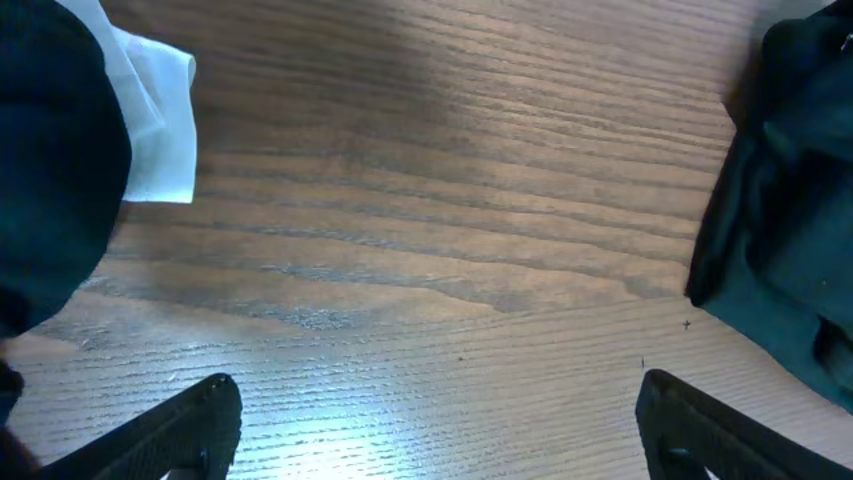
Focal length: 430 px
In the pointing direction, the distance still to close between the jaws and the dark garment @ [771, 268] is 13.7 centimetres.
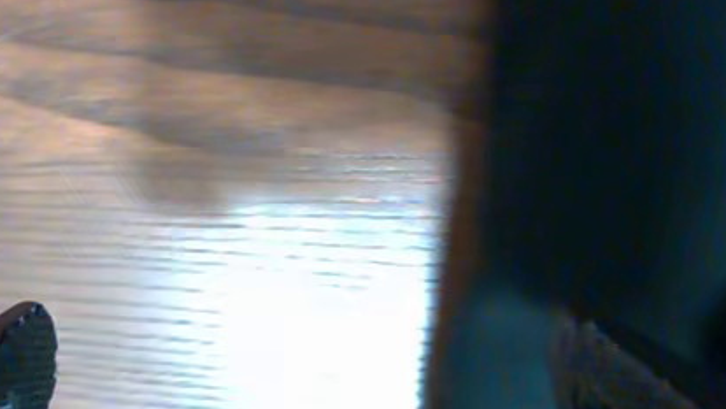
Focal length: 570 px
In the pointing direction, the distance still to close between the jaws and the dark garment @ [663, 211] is 3.8 centimetres.
